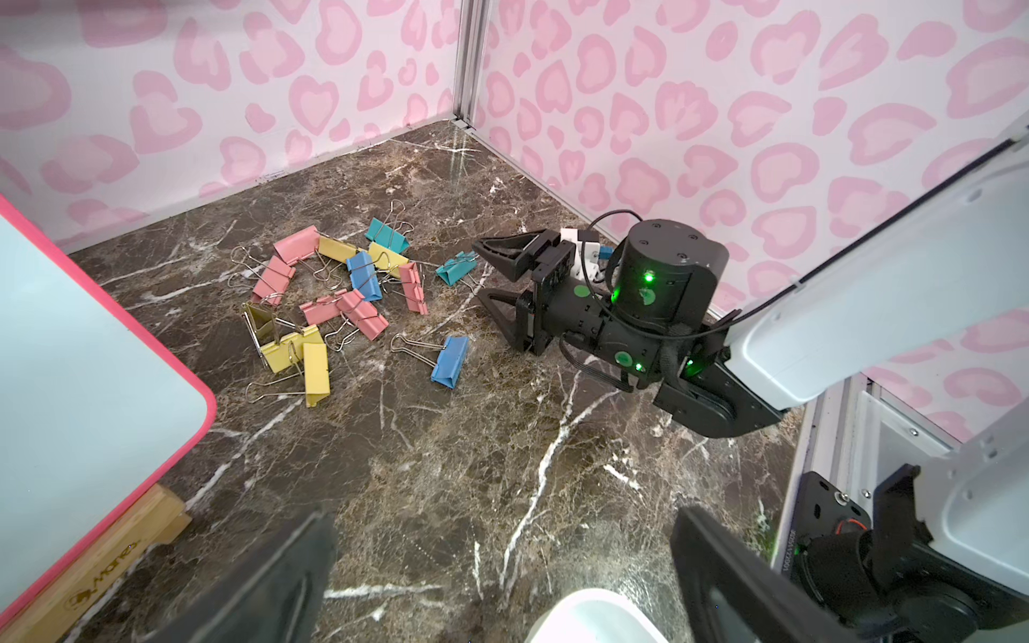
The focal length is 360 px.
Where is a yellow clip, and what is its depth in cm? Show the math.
Position in the image: (316, 358)
Edge pixels: (314, 344), (318, 402)
Size in pixels = √((318 − 314)² + (402 − 344)²) = 58 px
True size ≈ 5.2 cm
Depth = focal length × true size ÷ size in pixels = 360 × 5.2 ÷ 58 = 32.3 cm
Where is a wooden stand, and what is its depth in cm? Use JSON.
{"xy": [155, 521], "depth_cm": 22.4}
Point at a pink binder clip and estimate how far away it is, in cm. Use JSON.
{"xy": [359, 309], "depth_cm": 37.2}
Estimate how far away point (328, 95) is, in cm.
51.4
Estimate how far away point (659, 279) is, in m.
0.25
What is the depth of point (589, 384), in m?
0.41
